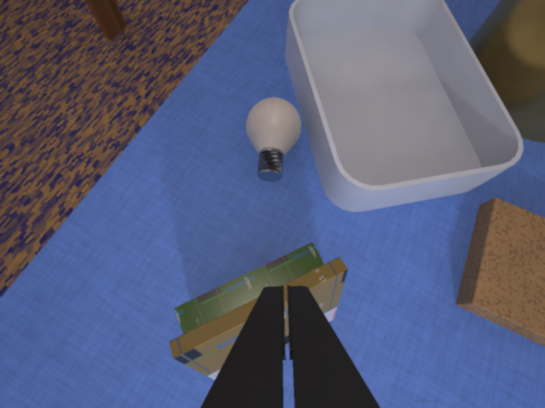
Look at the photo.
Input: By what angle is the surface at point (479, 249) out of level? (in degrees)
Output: 90
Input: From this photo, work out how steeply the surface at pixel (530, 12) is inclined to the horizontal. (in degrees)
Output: 90
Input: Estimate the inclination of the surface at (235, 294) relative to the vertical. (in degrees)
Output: 90
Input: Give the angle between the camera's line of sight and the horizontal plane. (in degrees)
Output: 69
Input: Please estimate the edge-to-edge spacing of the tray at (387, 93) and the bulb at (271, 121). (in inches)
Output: 0.5
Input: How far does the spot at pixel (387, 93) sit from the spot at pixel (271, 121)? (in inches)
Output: 7.0
